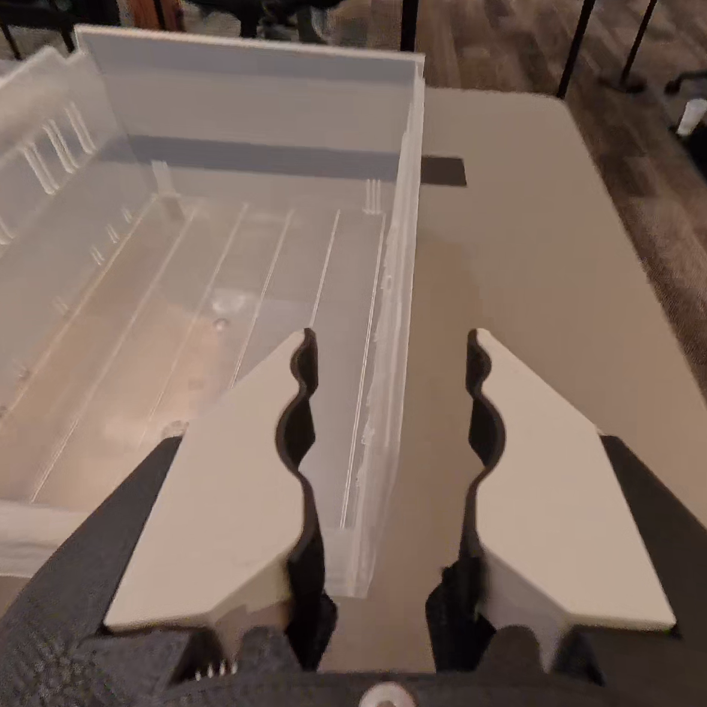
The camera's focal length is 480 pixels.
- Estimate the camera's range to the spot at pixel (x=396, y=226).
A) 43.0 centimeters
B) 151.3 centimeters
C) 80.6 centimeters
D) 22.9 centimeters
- D) 22.9 centimeters
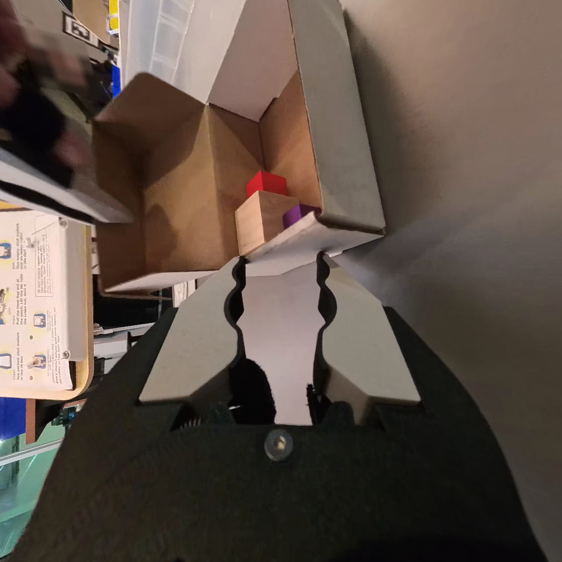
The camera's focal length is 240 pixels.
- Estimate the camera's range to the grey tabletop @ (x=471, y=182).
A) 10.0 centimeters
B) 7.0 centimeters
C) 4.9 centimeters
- A) 10.0 centimeters
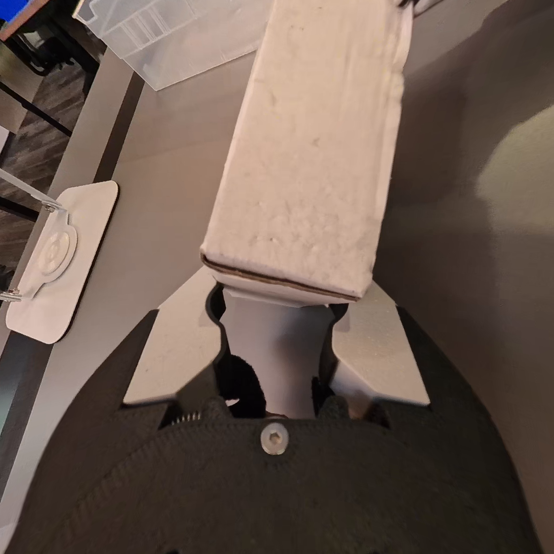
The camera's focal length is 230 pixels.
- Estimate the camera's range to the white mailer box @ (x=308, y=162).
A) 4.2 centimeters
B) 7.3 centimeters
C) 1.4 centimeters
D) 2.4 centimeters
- B) 7.3 centimeters
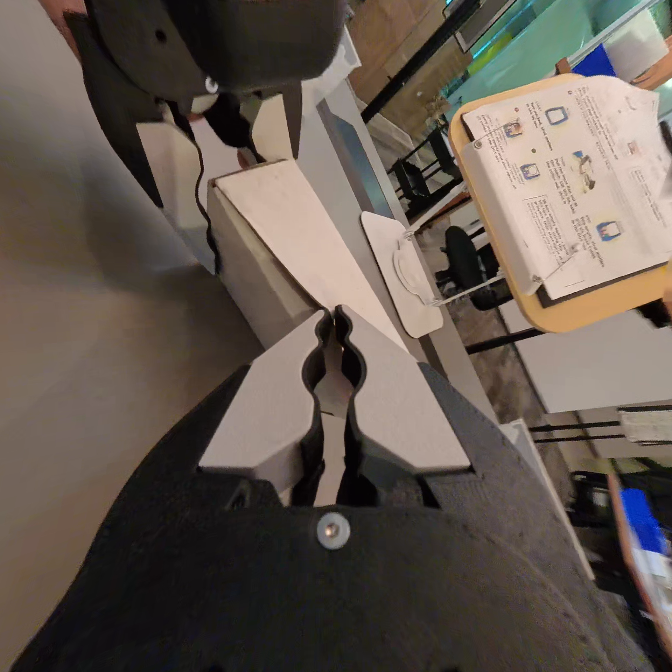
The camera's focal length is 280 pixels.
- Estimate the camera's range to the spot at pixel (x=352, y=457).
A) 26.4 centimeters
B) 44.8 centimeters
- A) 26.4 centimeters
